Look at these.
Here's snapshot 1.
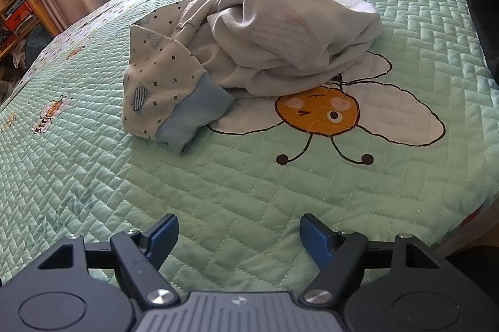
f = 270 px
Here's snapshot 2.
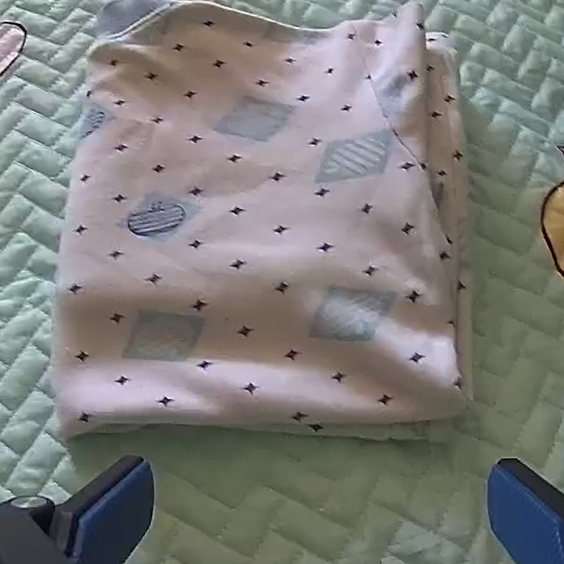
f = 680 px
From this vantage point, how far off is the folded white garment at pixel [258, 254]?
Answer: 27.6 centimetres
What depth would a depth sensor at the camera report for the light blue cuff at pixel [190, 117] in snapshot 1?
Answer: 22.0 centimetres
